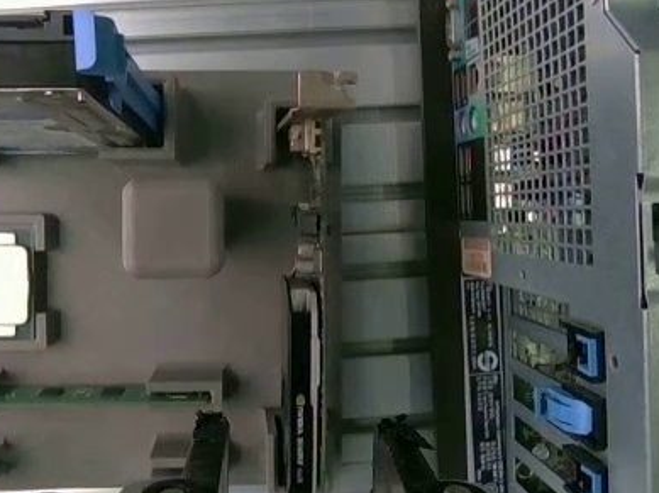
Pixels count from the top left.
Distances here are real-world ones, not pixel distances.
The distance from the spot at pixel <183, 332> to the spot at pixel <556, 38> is 214 millimeters.
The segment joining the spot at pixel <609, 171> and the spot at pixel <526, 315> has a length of 99 millimeters.
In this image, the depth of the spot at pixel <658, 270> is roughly 182 millimeters.
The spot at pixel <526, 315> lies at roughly 281 millimeters from the camera.
